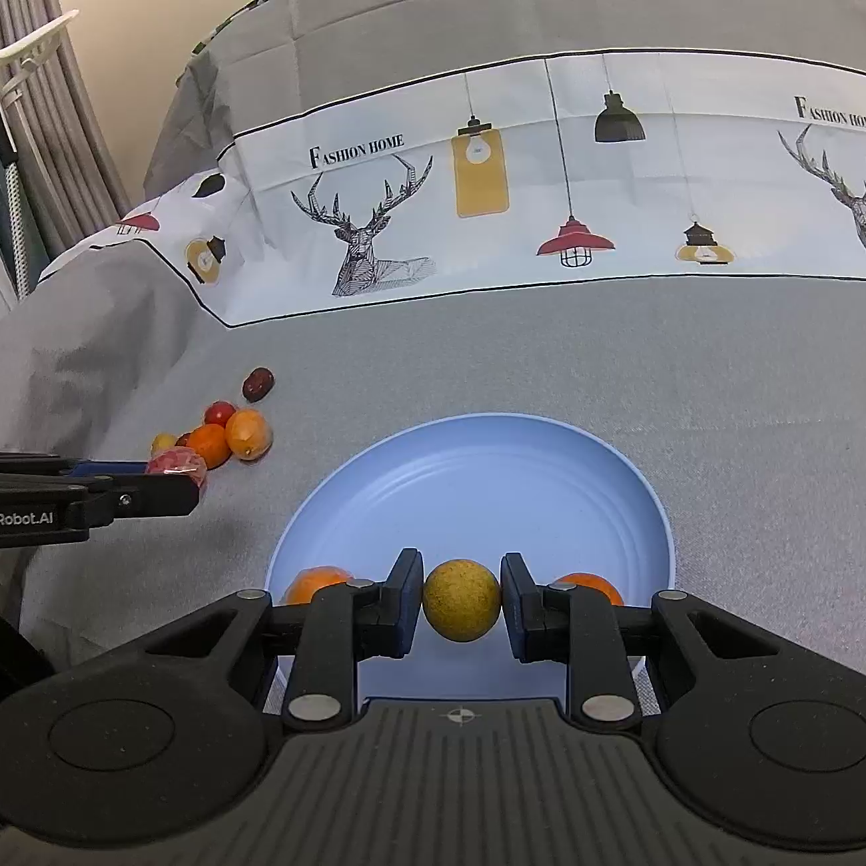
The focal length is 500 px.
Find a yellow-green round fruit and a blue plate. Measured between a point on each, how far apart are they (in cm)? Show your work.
Yellow-green round fruit: pixel (461, 590), depth ≈ 13.4 cm
Blue plate: pixel (483, 488), depth ≈ 28.5 cm
Offset in the image plane ≈ 2.0 cm
Depth offset = 28.5 - 13.4 = 15.1 cm
Straight-line distance = √(offset in the image plane² + depth offset²) = √(2.0² + 15.1²) = 15.2 cm
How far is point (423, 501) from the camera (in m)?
0.289
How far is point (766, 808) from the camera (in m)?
0.034
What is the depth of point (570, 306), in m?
0.427
